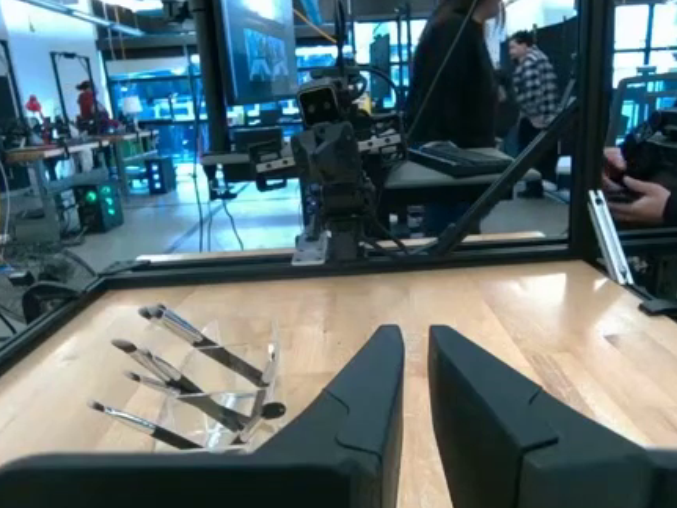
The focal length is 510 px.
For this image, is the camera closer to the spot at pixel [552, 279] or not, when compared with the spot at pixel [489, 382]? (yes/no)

No

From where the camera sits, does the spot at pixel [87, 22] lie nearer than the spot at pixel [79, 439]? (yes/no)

No

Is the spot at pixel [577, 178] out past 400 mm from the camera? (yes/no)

Yes

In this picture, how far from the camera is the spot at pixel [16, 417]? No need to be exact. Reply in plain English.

It's 466 mm away.

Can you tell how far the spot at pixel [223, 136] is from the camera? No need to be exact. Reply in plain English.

Close to 1221 mm.

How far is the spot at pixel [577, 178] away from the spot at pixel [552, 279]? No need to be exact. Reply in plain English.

Straight line: 160 mm.

